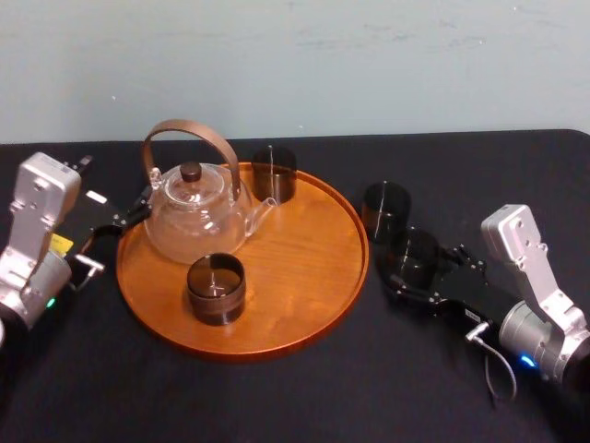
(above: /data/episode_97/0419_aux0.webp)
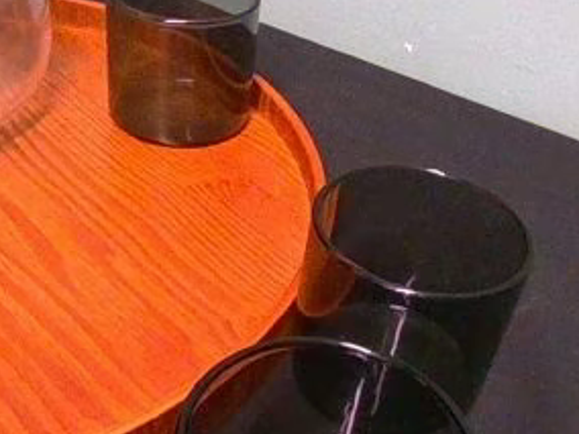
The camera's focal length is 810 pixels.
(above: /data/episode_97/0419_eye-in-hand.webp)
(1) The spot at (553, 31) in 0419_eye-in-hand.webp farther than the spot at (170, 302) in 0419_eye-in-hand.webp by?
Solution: by 13.6 centimetres
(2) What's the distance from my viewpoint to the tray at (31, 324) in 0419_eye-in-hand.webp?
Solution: Close to 25.7 centimetres.
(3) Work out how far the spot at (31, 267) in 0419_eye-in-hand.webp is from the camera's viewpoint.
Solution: The camera is 28.0 centimetres from the spot at (31, 267) in 0419_eye-in-hand.webp.
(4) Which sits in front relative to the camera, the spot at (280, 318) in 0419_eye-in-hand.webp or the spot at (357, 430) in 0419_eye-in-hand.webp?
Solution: The spot at (357, 430) in 0419_eye-in-hand.webp, it seems.
